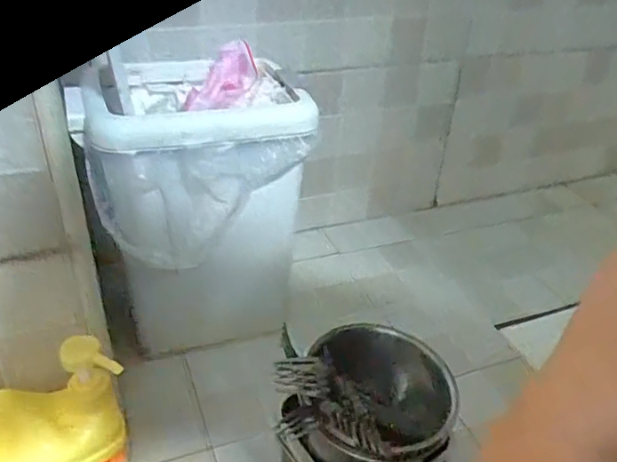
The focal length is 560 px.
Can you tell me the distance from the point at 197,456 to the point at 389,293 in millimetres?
436

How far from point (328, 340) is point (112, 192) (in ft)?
0.922

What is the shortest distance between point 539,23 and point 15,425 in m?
1.102

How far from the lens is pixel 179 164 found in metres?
0.600

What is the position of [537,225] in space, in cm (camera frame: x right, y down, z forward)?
(47.0, -1.2, 115.7)

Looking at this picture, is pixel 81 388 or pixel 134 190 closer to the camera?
pixel 81 388

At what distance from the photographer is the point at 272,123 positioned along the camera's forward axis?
63.3 centimetres

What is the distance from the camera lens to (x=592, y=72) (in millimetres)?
1232

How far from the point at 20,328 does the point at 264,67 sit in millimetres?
471

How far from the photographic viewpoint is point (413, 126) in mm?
1198

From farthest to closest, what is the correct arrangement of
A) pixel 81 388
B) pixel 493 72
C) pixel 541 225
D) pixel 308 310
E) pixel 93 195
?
pixel 541 225, pixel 493 72, pixel 308 310, pixel 93 195, pixel 81 388

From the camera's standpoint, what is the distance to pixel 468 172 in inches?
48.31

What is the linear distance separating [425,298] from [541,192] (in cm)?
42.6

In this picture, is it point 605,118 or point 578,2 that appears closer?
point 578,2

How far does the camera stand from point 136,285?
65.3cm

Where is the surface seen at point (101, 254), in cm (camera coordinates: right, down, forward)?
(-22.8, 2.6, 62.3)

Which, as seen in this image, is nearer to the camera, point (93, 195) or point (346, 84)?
point (93, 195)

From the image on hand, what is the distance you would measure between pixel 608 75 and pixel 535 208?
0.361 meters

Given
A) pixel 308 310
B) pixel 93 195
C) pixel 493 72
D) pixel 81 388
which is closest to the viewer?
pixel 81 388

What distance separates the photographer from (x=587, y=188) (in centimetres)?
124.1

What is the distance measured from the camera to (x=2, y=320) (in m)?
0.478

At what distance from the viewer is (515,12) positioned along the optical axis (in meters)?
1.085

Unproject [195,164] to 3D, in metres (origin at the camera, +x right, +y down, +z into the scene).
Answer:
(-0.121, -0.071, 0.603)
